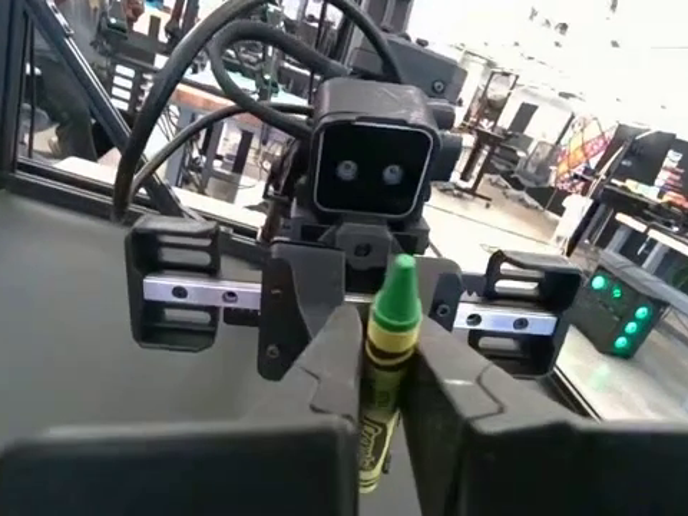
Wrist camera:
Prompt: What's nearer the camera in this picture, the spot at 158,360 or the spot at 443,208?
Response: the spot at 158,360

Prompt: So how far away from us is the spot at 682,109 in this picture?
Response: 3.92 m

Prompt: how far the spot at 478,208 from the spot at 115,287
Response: 4.76 m

